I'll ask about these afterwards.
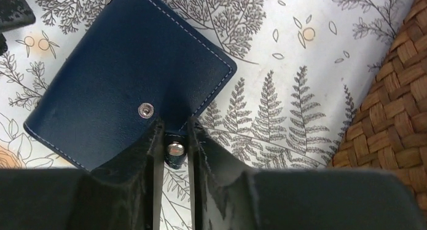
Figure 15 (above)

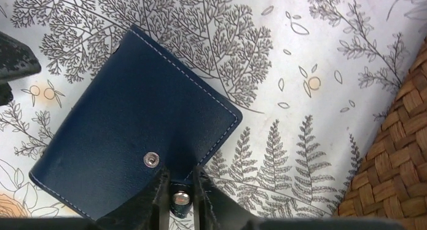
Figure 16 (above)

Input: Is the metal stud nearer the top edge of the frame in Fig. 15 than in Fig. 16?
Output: Yes
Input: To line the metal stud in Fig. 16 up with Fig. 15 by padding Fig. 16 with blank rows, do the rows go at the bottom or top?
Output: Bottom
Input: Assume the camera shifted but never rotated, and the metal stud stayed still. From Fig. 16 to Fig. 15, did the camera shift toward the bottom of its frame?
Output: Yes
